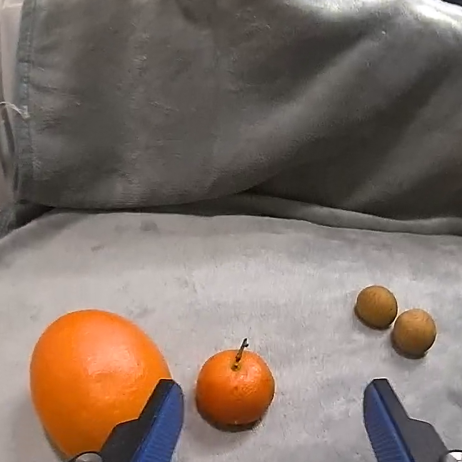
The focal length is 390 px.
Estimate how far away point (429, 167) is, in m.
0.306
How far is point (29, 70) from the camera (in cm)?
20.2
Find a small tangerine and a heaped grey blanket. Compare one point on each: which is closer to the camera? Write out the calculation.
Small tangerine: pixel (236, 388), depth: about 16.8 cm
Heaped grey blanket: pixel (313, 91), depth: about 24.9 cm
Comparison: 16.8 < 24.9
Closer: small tangerine
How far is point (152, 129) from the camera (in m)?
0.262
